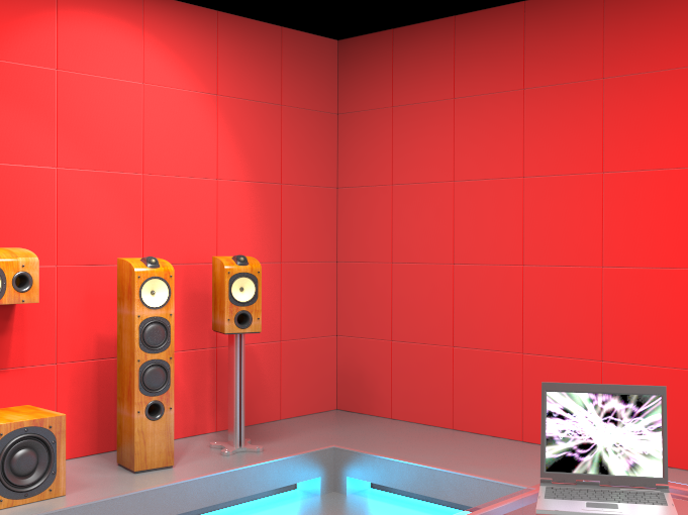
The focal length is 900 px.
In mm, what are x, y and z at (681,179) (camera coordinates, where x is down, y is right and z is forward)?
(-389, 1676, 4352)

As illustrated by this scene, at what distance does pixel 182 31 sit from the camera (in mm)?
5185

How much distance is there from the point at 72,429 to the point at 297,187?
80.5 inches

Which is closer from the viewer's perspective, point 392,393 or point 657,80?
point 657,80

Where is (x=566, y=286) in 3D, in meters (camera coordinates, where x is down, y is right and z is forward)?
(0.16, 1.21, 4.82)

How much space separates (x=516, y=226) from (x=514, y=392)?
3.10 ft

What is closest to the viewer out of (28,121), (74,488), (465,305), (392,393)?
(74,488)

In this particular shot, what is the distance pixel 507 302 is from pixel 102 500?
2.41m

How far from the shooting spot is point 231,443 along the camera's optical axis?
4.90m

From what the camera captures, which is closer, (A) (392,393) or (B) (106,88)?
(B) (106,88)

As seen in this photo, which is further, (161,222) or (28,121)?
(161,222)

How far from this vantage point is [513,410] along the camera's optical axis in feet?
16.6

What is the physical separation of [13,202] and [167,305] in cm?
90

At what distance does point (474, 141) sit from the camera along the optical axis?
5.25 m

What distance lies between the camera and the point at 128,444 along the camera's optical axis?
4472 mm

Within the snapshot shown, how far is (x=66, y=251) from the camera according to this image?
470cm

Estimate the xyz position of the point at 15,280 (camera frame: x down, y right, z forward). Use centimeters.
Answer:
(11, -161, 452)

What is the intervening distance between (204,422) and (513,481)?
1.97 m

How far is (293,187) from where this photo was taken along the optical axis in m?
5.79

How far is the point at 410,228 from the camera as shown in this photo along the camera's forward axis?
5614 millimetres

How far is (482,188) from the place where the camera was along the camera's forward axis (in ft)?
17.1

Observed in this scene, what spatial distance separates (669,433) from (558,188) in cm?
142

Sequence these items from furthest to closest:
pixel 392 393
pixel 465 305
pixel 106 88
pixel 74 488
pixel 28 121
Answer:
pixel 392 393, pixel 465 305, pixel 106 88, pixel 28 121, pixel 74 488
